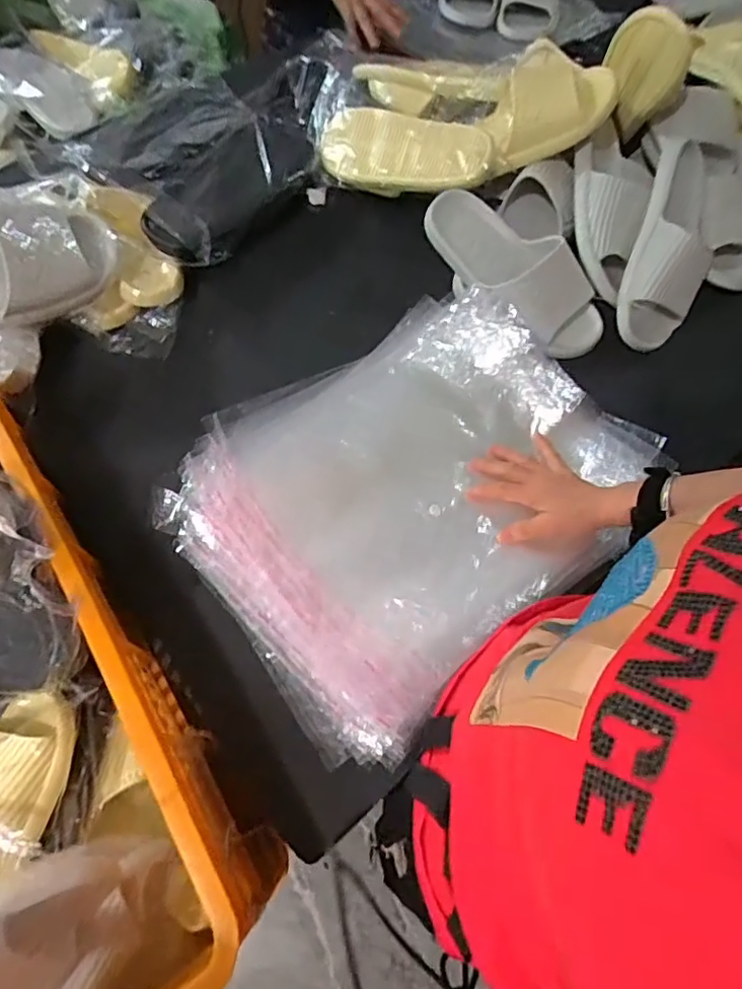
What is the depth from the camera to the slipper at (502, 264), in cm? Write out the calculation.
Opposite edges: (425, 211), (603, 330)
Actual size parallel to the image plane ≈ 26.5 cm
Size in the image = √((603 - 425)² + (330 - 211)²) = 214 px
Focal length ≈ 580 px
Distance = focal length · actual size / size in the image = 580 · 26.5 / 214 = 71.8 cm
